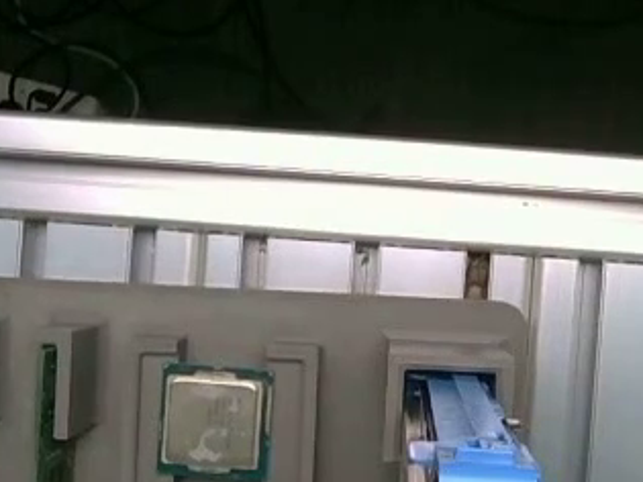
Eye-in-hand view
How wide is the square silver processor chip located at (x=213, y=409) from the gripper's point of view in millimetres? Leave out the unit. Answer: 33
